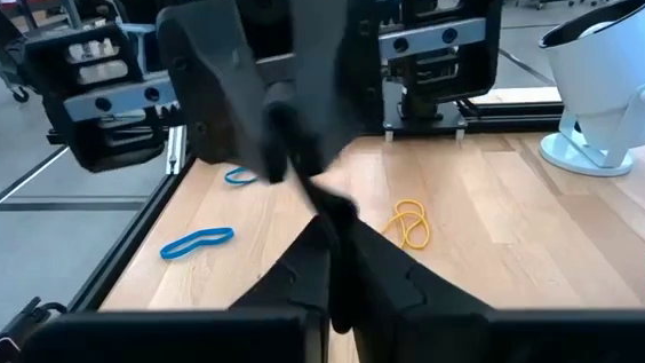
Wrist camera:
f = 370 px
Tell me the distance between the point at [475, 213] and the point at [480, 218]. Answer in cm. roughly 0.9cm
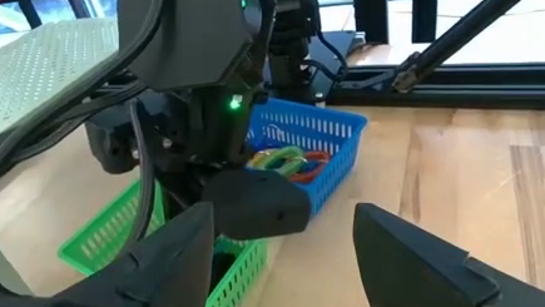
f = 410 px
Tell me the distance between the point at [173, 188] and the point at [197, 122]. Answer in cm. roughly 4.7cm
